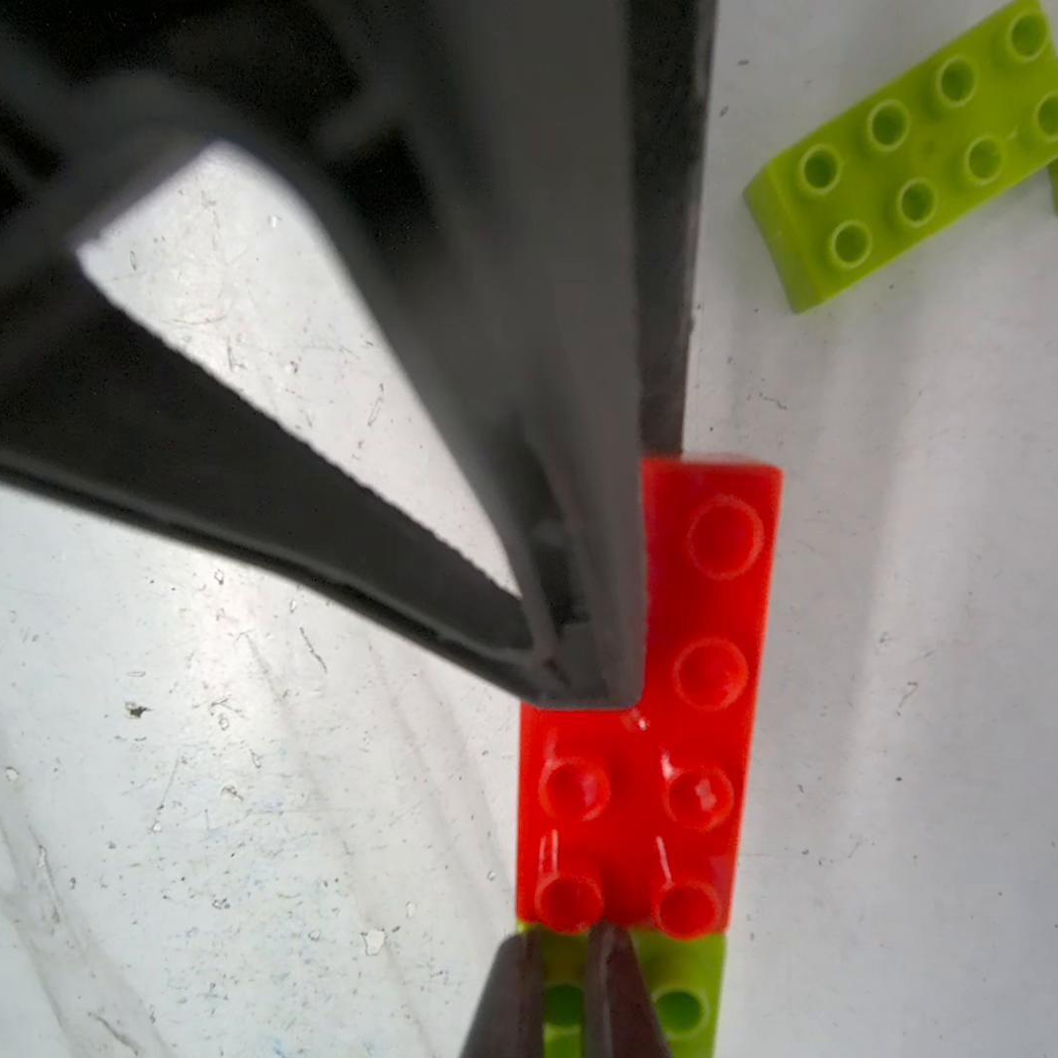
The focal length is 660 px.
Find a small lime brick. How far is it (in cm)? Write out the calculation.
Pixel: (972, 120)
Opposite edges: (877, 92), (955, 220)
Size in pixels = sqrt((955 - 877)**2 + (220 - 92)**2) = 150 px
True size ~ 3.1 cm
Depth = focal length * true size / size in pixels = 660 * 3.1 / 150 = 13.6 cm
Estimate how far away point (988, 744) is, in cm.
19.7
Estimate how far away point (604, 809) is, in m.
0.090
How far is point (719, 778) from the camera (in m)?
0.089
